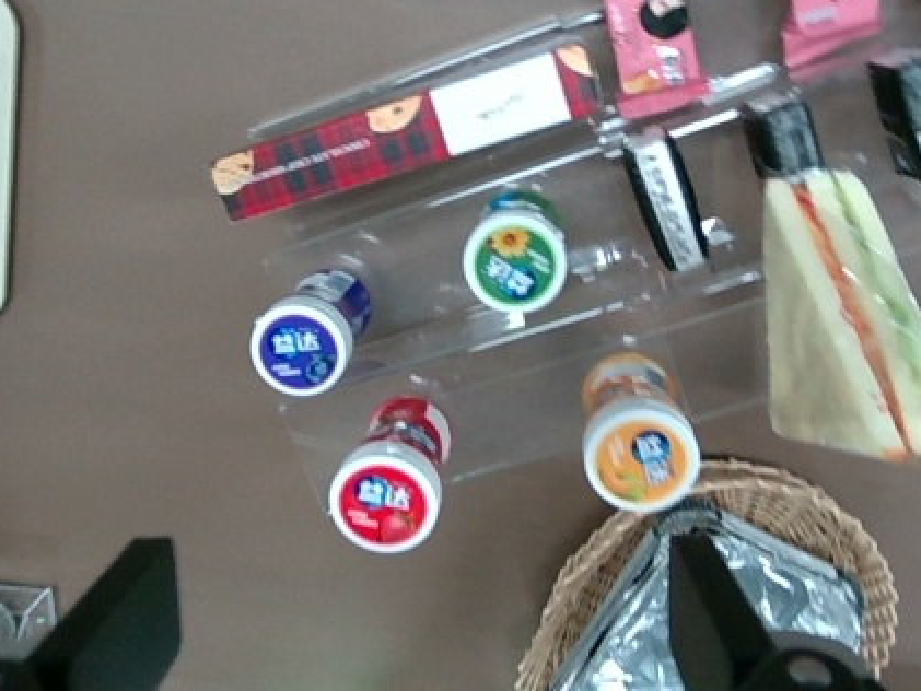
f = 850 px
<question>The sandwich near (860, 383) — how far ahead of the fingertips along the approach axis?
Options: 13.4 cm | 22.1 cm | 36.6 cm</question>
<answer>22.1 cm</answer>
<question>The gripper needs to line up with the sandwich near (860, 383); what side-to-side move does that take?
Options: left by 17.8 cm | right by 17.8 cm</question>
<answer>right by 17.8 cm</answer>
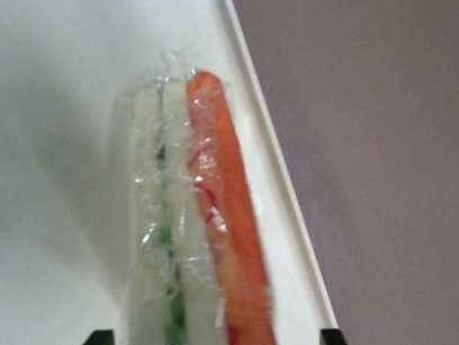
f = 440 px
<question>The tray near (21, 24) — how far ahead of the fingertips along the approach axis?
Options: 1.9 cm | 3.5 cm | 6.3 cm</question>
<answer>6.3 cm</answer>
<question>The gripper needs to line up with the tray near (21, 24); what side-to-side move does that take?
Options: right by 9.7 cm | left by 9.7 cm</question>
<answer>left by 9.7 cm</answer>
